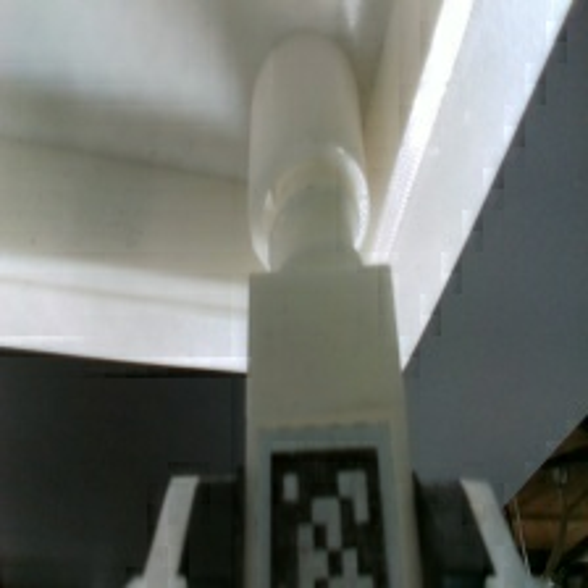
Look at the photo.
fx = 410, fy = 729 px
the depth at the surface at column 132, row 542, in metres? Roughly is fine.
0.30 metres
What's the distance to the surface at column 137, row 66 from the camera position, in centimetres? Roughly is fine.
12 centimetres
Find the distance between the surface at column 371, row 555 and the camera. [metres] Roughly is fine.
0.07 metres
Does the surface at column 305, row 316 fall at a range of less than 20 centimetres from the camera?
Yes
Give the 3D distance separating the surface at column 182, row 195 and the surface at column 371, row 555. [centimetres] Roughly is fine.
9 centimetres
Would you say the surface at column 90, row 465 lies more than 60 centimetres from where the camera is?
No
